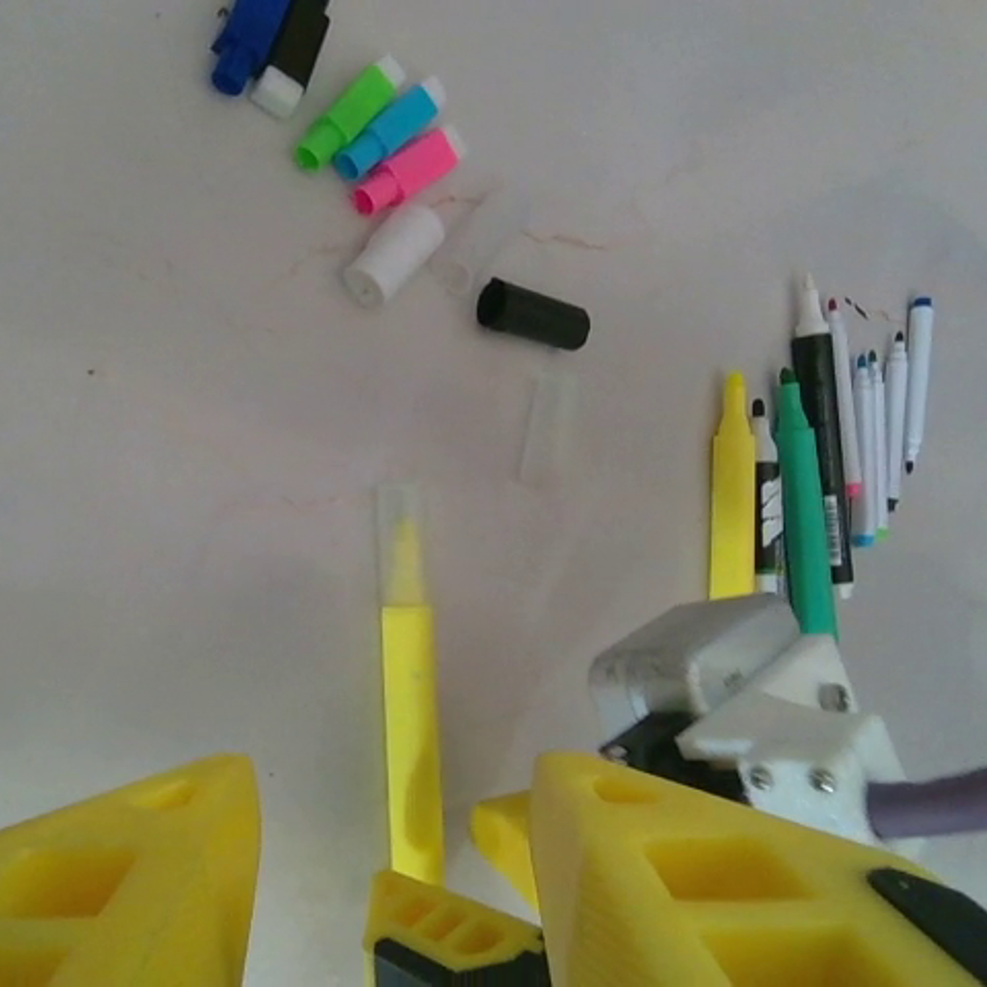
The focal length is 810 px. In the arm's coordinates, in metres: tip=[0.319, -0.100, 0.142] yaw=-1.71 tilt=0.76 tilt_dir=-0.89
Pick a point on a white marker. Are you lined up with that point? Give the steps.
White marker: at (922, 309)
Where the gripper would land if it went straight down: (119, 669)
Gap right in the picture ~ 0.381 m
Gap up in the picture ~ 0.145 m
Picture right, in the arm's axes = (cos(yaw), sin(yaw)) = (cos(-1.71), sin(-1.71)) = (-0.139, -0.990)
Picture up, in the arm's axes = (-sin(yaw), cos(yaw)) = (0.990, -0.139)
Move = gap right * picture right + gap up * picture up = 0.381 * (-0.139, -0.990) + 0.145 * (0.990, -0.139) = (0.091, -0.397) m
Target = tip + move = (0.319, -0.100) + (0.091, -0.397) = (0.410, -0.497) m
Length of the move = sqrt(0.091**2 + (-0.397)**2) = 0.407 m
Lined up (within 0.02 m)? 0.407 >= 0.02, so no
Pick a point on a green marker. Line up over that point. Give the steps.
Green marker: at (377, 83)
Where the gripper would land if it went straight down: (119, 669)
Gap right in the picture ~ 0.064 m
Gap up in the picture ~ 0.160 m
Picture right, in the arm's axes = (cos(yaw), sin(yaw)) = (cos(-1.71), sin(-1.71)) = (-0.139, -0.990)
Picture up, in the arm's axes = (-sin(yaw), cos(yaw)) = (0.990, -0.139)
Move = gap right * picture right + gap up * picture up = 0.064 * (-0.139, -0.990) + 0.160 * (0.990, -0.139) = (0.150, -0.086) m
Target = tip + move = (0.319, -0.100) + (0.150, -0.086) = (0.469, -0.186) m
Length of the move = sqrt(0.150**2 + (-0.086)**2) = 0.173 m
Lined up before moving (within 0.02 m)? 0.173 >= 0.02, so no
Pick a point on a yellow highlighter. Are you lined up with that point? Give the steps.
Yellow highlighter: at (735, 443)
Where the gripper would land if it went straight down: (119, 669)
Gap right in the picture ~ 0.228 m
Gap up in the picture ~ 0.068 m
Picture right, in the arm's axes = (cos(yaw), sin(yaw)) = (cos(-1.71), sin(-1.71)) = (-0.139, -0.990)
Picture up, in the arm's axes = (-sin(yaw), cos(yaw)) = (0.990, -0.139)
Move = gap right * picture right + gap up * picture up = 0.228 * (-0.139, -0.990) + 0.068 * (0.990, -0.139) = (0.036, -0.235) m
Target = tip + move = (0.319, -0.100) + (0.036, -0.235) = (0.355, -0.335) m
Length of the move = sqrt(0.036**2 + (-0.235)**2) = 0.238 m
Lined up (within 0.02 m)? 0.238 >= 0.02, so no
